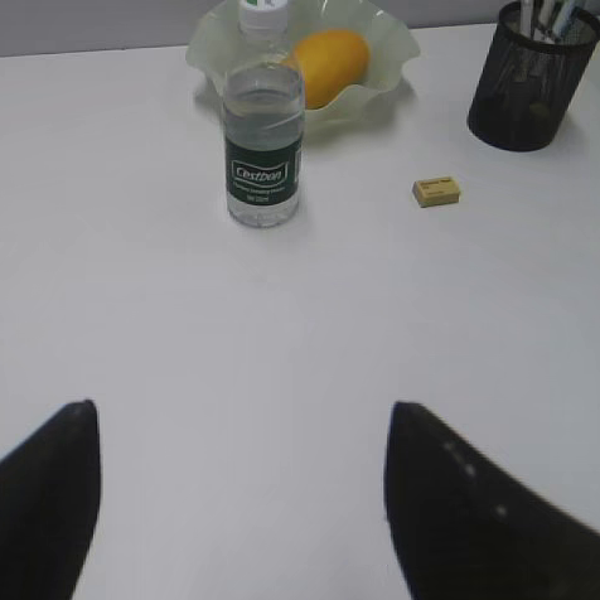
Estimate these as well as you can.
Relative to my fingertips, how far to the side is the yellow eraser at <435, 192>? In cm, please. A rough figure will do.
About 16 centimeters right.
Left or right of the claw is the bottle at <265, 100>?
Right, no doubt.
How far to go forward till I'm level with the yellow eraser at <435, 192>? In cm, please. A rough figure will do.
About 39 centimeters.
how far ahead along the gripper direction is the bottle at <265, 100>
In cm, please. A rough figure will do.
Still 32 centimeters.
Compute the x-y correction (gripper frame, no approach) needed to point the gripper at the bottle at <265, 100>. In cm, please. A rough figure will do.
Move the gripper 2 centimeters right and 4 centimeters up.
